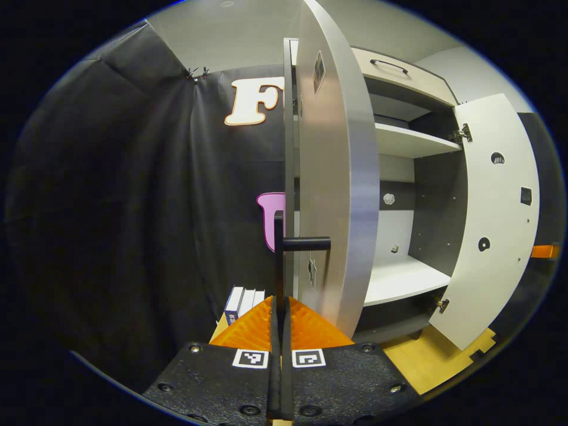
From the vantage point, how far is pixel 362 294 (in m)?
0.087

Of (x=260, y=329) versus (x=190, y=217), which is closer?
(x=260, y=329)

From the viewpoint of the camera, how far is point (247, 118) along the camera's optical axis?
2.182ft

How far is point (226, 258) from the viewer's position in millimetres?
740

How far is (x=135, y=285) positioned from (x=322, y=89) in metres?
0.606

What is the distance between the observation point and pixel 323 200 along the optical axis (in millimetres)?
132

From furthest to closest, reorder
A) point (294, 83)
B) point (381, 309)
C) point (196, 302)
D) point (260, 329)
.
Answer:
point (196, 302) > point (381, 309) > point (294, 83) > point (260, 329)

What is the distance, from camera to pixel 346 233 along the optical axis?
85 millimetres

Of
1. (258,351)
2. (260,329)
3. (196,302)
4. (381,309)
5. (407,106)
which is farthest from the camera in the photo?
(196,302)

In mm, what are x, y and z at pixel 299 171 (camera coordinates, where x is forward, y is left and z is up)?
(306, -25, 79)

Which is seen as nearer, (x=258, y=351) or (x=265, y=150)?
(x=258, y=351)

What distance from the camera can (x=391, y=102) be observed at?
40.5cm

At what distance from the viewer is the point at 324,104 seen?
0.109 meters

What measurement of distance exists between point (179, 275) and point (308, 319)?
2.191ft

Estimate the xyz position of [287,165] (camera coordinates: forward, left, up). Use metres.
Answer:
(0.294, -0.005, 0.087)

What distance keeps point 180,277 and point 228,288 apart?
0.241 metres

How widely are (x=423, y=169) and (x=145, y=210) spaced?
0.918 metres

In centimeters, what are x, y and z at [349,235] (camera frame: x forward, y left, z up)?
(8.2, -3.0, -1.1)

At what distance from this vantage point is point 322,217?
0.452 ft

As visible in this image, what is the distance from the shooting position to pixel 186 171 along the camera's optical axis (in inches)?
25.71

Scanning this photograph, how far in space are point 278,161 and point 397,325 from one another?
2.601ft

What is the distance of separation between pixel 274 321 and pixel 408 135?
0.466 metres
